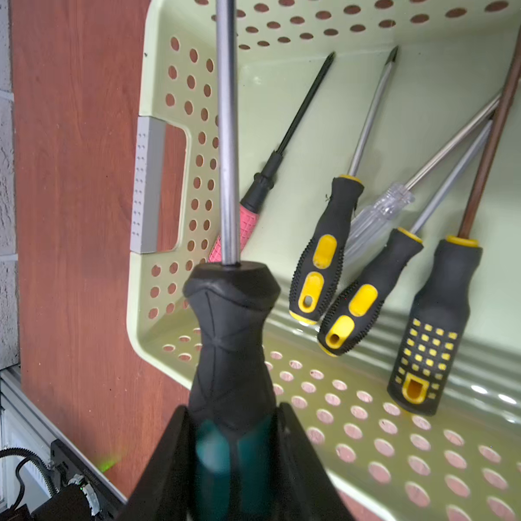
Input: Which half of the picture (left or right) would you mask so that the black-and-yellow handle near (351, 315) disappears?
Output: Right
Input: Panning which way, left or right, would carry the black-and-yellow handle out of view before it ever reaches the centre?
Output: Left
